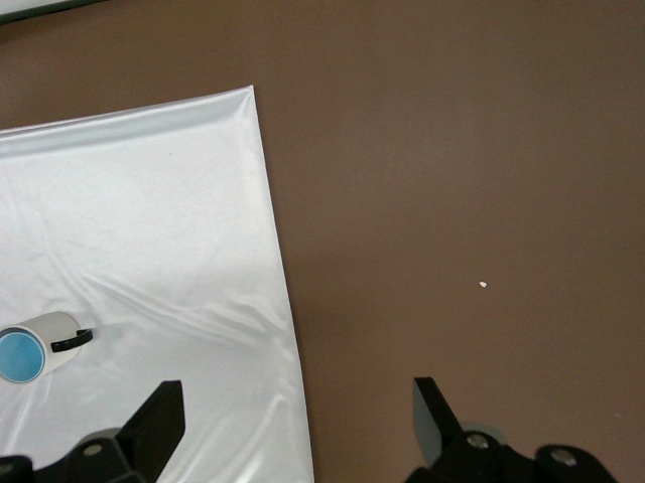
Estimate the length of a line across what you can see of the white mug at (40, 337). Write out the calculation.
Physical size ≈ 8.3 cm
Edge pixels: (35, 318), (51, 370)
Size in pixels = sqrt((51 - 35)^2 + (370 - 318)^2) = 54 px
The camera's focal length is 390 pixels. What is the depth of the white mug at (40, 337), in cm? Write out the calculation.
Depth = focal length * physical size / size in pixels = 390 * 8.3 / 54 = 59.9 cm
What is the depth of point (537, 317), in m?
0.600
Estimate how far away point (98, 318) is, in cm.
64.9
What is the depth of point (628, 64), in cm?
55.5
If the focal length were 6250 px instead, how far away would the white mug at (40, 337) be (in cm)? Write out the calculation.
Depth = focal length * physical size / size in pixels = 6250 * 8.3 / 54 = 960.6 cm
